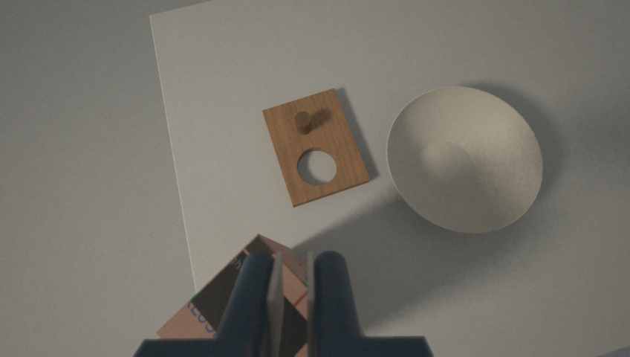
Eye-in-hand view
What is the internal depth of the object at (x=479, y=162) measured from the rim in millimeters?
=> 43 millimetres
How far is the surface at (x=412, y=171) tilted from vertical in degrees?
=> 53°
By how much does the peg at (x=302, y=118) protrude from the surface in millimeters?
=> 22 millimetres
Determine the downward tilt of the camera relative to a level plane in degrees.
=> 75°
